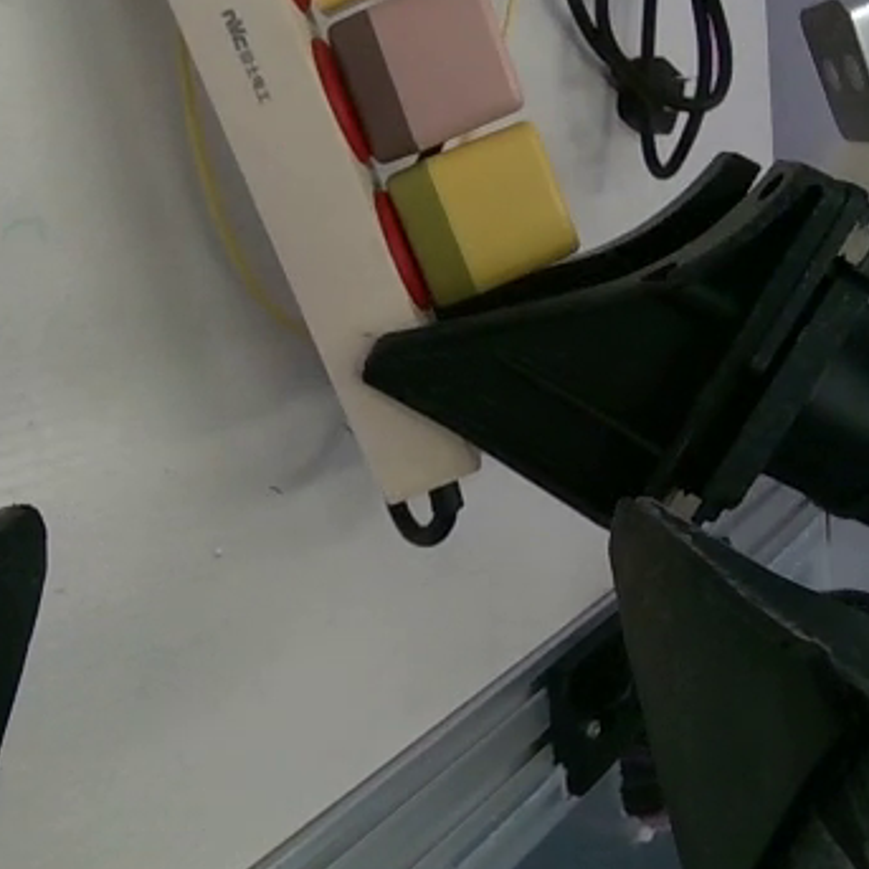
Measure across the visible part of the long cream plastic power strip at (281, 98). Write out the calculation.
Real size: about 2.8 cm
Opposite edges: (223, 124), (321, 82)
Size in the image = sqrt((321 - 223)^2 + (124 - 82)^2) = 107 px
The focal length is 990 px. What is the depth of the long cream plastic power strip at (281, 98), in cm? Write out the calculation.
Depth = focal length * real size / size in the image = 990 * 2.8 / 107 = 25.9 cm
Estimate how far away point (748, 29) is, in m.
0.64
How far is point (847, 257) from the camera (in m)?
0.23
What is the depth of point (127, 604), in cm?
30.1
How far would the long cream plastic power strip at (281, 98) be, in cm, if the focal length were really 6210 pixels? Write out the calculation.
Depth = focal length * real size / size in the image = 6210 * 2.8 / 107 = 162.5 cm
